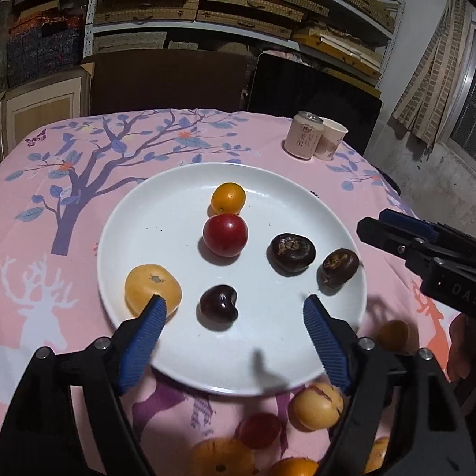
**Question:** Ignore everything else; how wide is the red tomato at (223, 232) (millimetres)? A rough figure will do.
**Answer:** 40

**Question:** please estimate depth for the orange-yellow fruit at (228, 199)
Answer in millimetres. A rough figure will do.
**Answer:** 231

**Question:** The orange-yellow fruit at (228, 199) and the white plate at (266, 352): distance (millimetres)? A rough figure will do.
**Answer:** 152

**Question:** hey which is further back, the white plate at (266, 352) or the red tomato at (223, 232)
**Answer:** red tomato

